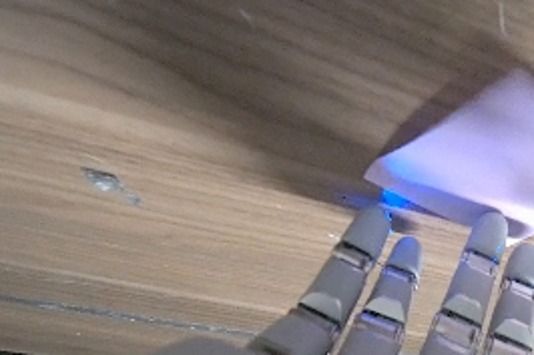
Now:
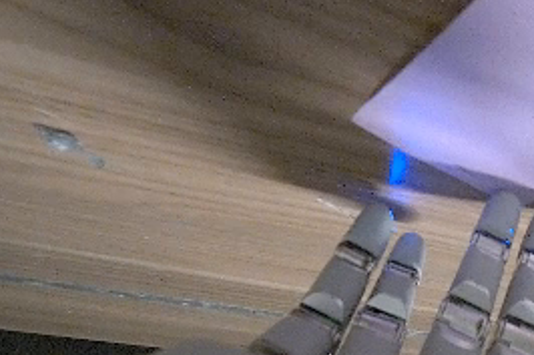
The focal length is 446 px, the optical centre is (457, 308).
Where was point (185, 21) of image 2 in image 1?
[231, 92]
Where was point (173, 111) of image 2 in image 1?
[209, 159]
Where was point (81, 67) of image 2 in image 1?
[135, 124]
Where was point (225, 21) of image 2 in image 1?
[265, 92]
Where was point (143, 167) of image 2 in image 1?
[174, 205]
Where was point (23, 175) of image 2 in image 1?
[62, 209]
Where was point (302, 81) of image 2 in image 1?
[324, 138]
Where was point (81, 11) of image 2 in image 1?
[144, 82]
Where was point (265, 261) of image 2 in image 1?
[275, 289]
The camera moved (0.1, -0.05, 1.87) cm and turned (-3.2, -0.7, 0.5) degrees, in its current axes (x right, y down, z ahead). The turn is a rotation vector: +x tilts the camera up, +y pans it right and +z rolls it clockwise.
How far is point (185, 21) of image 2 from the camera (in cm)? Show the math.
Match in image 1: (231, 92)
Lens distortion: small, but non-square pixels can throw off triangulation
Depth ≈ 10.5 cm
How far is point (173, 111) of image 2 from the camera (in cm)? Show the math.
Match in image 1: (209, 159)
Lens distortion: small, but non-square pixels can throw off triangulation
Depth ≈ 13.6 cm
